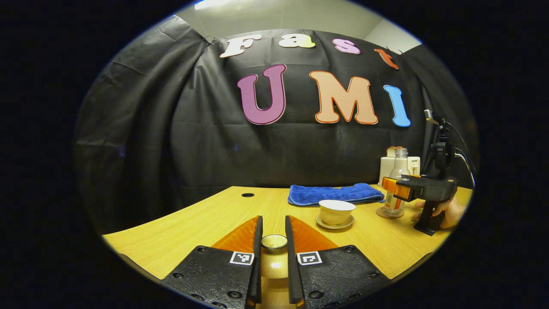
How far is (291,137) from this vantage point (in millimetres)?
609

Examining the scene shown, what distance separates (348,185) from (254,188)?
1.503ft

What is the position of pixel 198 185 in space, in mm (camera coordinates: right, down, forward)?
(-380, 158, 599)

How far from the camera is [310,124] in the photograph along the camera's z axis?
583 millimetres

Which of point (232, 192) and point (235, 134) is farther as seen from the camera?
point (235, 134)

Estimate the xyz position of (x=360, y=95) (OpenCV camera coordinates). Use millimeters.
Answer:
(430, -350, 516)

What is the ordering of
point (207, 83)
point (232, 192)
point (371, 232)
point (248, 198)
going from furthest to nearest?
point (207, 83) → point (232, 192) → point (248, 198) → point (371, 232)

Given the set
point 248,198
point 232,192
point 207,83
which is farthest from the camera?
point 207,83

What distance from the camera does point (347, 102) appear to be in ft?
1.736

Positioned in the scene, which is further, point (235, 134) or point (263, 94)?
point (235, 134)

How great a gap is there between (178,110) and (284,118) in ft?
1.753

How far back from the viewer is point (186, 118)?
21.74 inches

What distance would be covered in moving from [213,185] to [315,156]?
53.1 cm

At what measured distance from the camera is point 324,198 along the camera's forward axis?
386 millimetres

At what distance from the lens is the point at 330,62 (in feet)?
1.759

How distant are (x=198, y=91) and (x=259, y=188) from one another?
677mm

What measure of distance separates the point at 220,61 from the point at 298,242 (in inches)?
40.71

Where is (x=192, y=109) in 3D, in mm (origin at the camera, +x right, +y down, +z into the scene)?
(-418, -278, 571)

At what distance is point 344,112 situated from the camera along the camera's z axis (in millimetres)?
539

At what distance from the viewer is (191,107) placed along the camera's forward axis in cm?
56.8

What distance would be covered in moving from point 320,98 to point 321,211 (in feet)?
1.718

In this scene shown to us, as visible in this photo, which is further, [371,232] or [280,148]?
[280,148]

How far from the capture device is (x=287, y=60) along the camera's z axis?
0.577 metres
